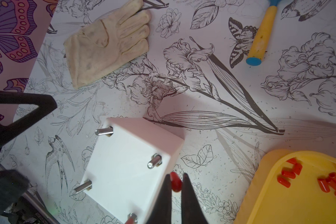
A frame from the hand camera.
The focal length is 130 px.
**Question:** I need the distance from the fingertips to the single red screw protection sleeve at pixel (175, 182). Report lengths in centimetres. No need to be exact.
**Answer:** 1 cm.

